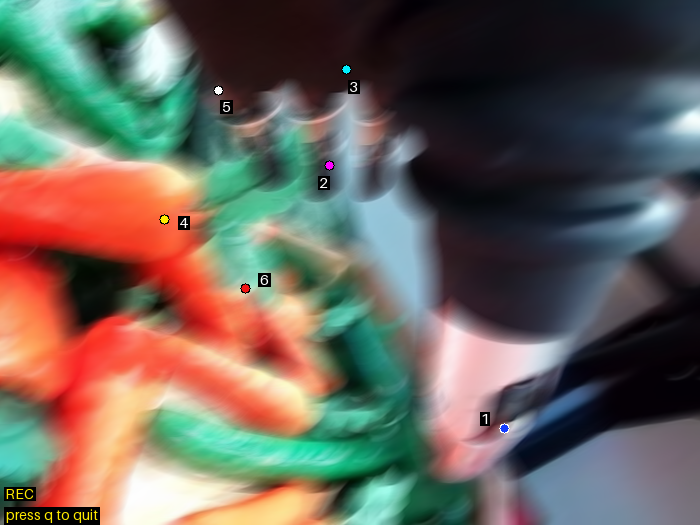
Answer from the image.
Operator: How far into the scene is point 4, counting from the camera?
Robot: Approx. 15.6 cm.
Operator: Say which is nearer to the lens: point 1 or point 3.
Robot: Point 3.
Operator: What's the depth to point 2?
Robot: Approx. 16.5 cm.
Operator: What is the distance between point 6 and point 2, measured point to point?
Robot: Approx. 8.2 cm.
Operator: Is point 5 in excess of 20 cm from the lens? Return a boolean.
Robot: False
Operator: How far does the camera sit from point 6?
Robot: Approx. 18.5 cm.
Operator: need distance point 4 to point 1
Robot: Approx. 17.0 cm.
